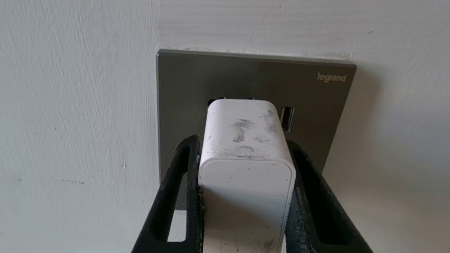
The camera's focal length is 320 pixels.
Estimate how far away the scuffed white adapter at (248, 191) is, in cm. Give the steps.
Real size ≈ 2.8 cm
Edges: (201, 189), (292, 193)
Size in pixels = √((292 − 201)² + (193 − 189)²) = 91 px
Distance from the camera = focal length × real size ÷ size in pixels = 320 × 2.8 ÷ 91 = 9.8 cm
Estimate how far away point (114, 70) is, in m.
0.149
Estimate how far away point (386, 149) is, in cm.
17.7
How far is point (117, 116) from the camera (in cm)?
16.2
